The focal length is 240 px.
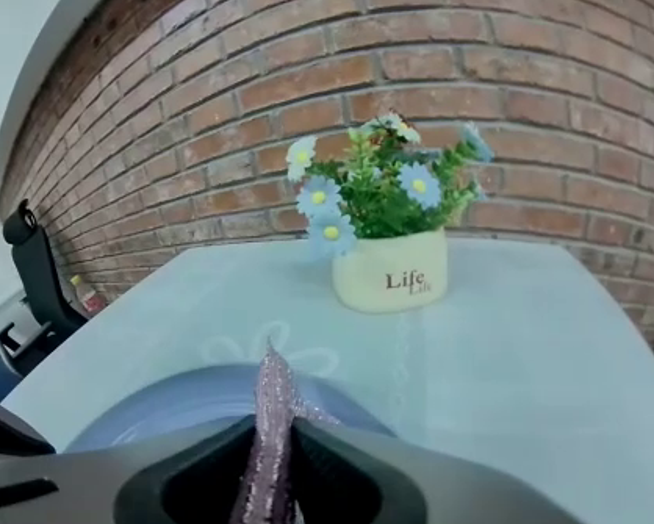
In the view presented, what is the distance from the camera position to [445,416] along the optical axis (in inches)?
5.40

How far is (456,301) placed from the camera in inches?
9.79

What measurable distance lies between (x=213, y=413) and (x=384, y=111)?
0.439 m

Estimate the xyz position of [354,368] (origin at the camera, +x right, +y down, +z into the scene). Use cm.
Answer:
(2.5, 8.5, 18.2)

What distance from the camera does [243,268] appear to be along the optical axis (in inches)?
15.19

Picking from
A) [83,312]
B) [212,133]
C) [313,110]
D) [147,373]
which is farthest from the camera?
[83,312]

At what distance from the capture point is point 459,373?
16.8 cm

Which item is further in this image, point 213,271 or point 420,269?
point 213,271

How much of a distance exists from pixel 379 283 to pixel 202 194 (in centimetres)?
44.1

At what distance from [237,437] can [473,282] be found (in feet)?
0.976

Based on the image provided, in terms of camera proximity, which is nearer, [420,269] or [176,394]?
[176,394]

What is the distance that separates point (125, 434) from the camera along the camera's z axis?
0.346 feet

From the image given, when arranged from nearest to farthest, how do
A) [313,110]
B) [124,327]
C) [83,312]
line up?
1. [124,327]
2. [313,110]
3. [83,312]

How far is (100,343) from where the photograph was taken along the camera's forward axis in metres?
0.230

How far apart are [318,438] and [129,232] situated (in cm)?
80.4

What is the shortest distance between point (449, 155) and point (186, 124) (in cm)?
48.0

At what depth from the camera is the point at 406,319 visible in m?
0.230

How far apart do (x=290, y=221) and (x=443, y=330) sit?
34.3 cm

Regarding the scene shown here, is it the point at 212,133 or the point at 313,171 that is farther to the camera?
the point at 212,133

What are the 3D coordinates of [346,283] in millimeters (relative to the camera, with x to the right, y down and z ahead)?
(20, 22, 249)

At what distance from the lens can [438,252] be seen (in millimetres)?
230

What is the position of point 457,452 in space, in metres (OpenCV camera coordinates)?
(0.087, 0.110, 0.113)

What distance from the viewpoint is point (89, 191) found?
543 millimetres
